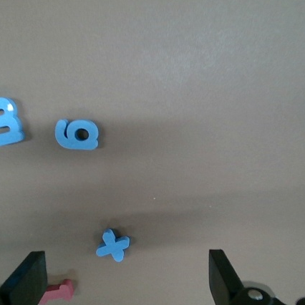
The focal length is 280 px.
Q1. from the fingertips, is the blue cross at <111, 246> under 11 cm away
Answer yes or no.
A1. yes

